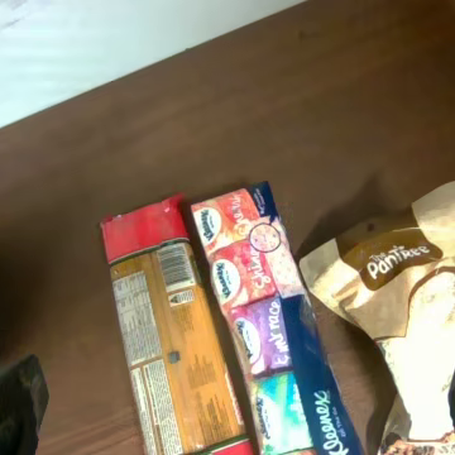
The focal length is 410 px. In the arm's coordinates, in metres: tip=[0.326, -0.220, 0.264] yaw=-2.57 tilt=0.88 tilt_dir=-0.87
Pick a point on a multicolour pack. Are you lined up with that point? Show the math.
Multicolour pack: at (298, 410)
Going straight down, the gripper lands at: (295, 404)
Offset right in the image: about 0.002 m
Offset up in the image: about -0.004 m
Image right, in the arm's axes = (cos(yaw), sin(yaw)) = (cos(-2.57), sin(-2.57)) = (-0.841, -0.541)
Image up, in the arm's axes = (-sin(yaw), cos(yaw)) = (0.541, -0.841)
Move = offset right * image right + offset up * image up = 0.002 * (-0.841, -0.541) + (-0.004) * (0.541, -0.841) = (-0.004, 0.002) m
New position = tip + move = (0.326, -0.220) + (-0.004, 0.002) = (0.322, -0.218) m
Distance to move = sqrt((-0.004)^2 + 0.002^2) = 0.004 m
Lined up (within 0.02 m)? 0.004 < 0.02, so yes
